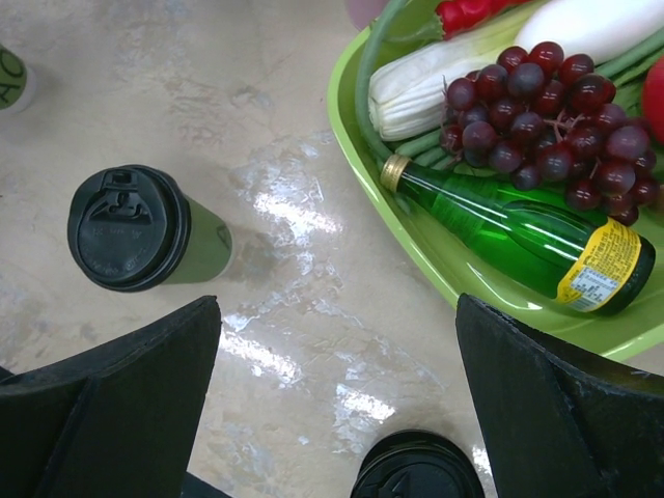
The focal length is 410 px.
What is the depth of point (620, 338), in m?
0.240
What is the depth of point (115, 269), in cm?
26.8
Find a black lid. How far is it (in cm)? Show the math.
Pixel: (420, 472)
Edge pixels: (362, 463), (471, 463)
Size in pixels = 471 - 362 = 109 px
True size: about 7.6 cm
Depth = focal length * true size / size in pixels = 410 * 7.6 / 109 = 28.6 cm
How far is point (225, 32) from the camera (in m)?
0.415
